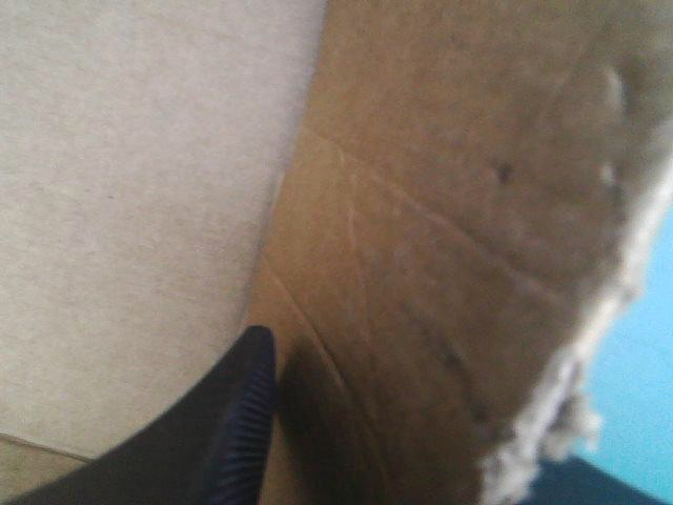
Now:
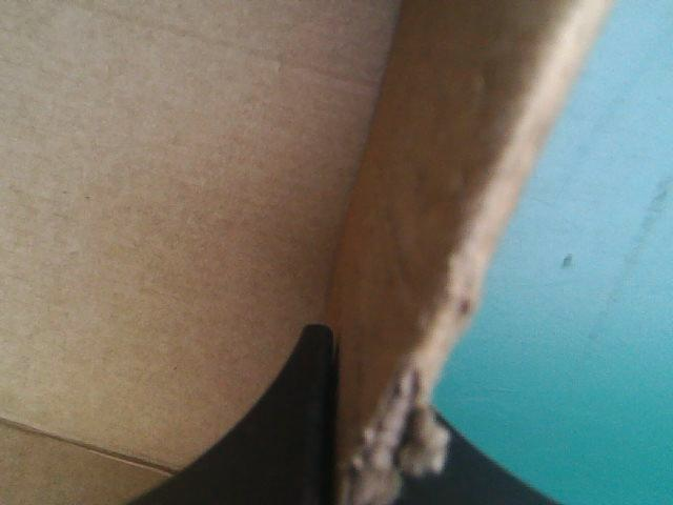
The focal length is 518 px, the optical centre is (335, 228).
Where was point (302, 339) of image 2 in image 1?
on the gripper
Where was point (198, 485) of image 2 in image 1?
on the gripper
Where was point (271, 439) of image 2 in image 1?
on the gripper
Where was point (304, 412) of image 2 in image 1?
on the gripper
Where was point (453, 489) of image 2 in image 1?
on the gripper
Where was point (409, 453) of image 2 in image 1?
on the gripper
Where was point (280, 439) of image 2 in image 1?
on the gripper
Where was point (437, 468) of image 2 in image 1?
on the gripper
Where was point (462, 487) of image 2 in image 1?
on the gripper
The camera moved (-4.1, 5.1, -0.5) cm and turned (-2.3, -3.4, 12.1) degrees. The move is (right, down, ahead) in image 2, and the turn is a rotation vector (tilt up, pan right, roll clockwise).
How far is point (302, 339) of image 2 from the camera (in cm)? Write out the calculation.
Match in image 1: it moves with the camera, so can't triangulate
Estimated depth ≈ 11.1 cm
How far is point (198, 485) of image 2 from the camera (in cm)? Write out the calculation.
Match in image 1: it moves with the camera, so can't triangulate
Estimated depth ≈ 6.2 cm
